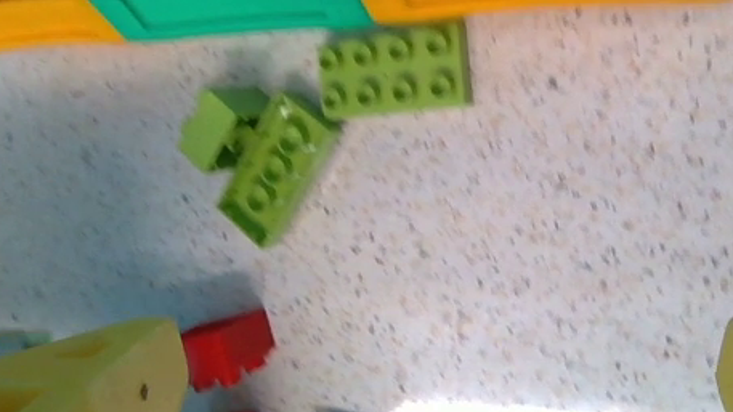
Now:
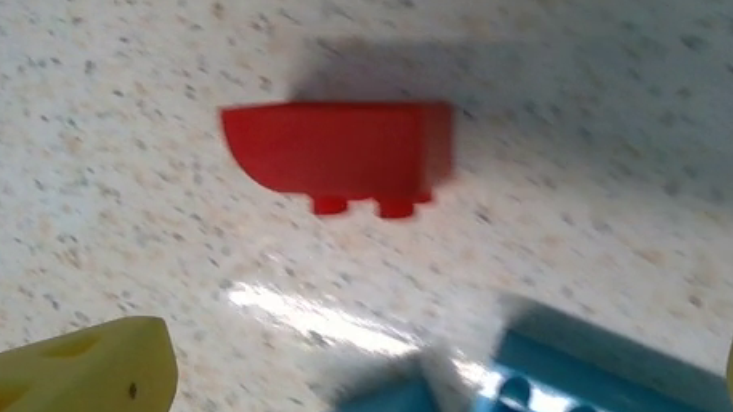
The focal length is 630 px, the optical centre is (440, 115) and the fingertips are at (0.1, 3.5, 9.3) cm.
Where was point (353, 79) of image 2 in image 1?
[218, 306]
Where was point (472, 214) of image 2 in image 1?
[290, 365]
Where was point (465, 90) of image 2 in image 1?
[268, 300]
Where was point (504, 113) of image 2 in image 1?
[287, 307]
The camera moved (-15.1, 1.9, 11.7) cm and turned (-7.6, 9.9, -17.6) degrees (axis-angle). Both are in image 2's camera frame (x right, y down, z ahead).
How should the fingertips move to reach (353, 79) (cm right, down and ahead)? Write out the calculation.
In image 1: (218, 306)
Lens distortion: small
Corrected for the turn = (218, 306) rotated by (7.6, -9.9, 17.6) degrees = (56, 134)
Disparity in x = 56 - 353 = -297 px
Pixels from centre = 56 - 440 = -384 px
Depth = (focal length · move right - pixels from centre · move ahead) / disparity = (630 · (-15.1) - (-384) · 11.7) / (-297) = (-9513 - (-4492.8)) / (-297) = -5020.2 / (-297) = 16.9 cm
Right of the camera = (x - centre x) · depth / focal length = (353 - 440) · 16.9 / 630 = -2.3 cm
Down from the camera = (y - centre y) · depth / focal length = (79 - 115) · 16.9 / 630 = -1.0 cm
From the fingertips = (right, down, depth) - fingertips = (-2.3, -1.0, 16.9) - (0.1, 3.5, 9.3) = (-2.4, -4.5, 7.6) cm
Between the fingers? no
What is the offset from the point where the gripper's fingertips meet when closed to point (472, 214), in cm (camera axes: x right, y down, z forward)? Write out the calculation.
In image 1: (290, 365)
Lens distortion: small
Corrected for the turn = (290, 365) rotated by (7.6, -9.9, 17.6) degrees = (119, 212)
Disparity in x = 119 - 472 = -353 px
Pixels from centre = 119 - 440 = -321 px
Depth = (focal length · move right - pixels from centre · move ahead) / disparity = (630 · (-15.1) - (-321) · 11.7) / (-353) = (-9513 - (-3755.7)) / (-353) = -5757.3 / (-353) = 16.3 cm
Right of the camera = (x - centre x) · depth / focal length = (472 - 440) · 16.3 / 630 = 0.8 cm
Down from the camera = (y - centre y) · depth / focal length = (214 - 115) · 16.3 / 630 = 2.6 cm
From the fingertips = (right, down, depth) - fingertips = (0.8, 2.6, 16.3) - (0.1, 3.5, 9.3) = (0.7, -0.9, 7.0) cm
Between the fingers? no
